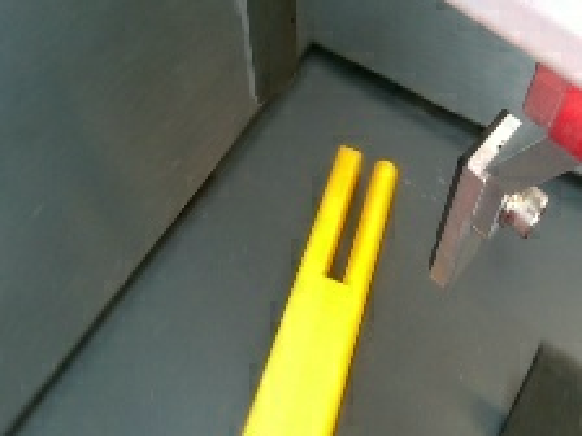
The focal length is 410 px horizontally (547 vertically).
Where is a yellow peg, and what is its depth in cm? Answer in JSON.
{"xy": [292, 419], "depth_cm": 19.3}
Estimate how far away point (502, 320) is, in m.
0.232
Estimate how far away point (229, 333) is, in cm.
22.8
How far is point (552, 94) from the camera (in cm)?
9.1
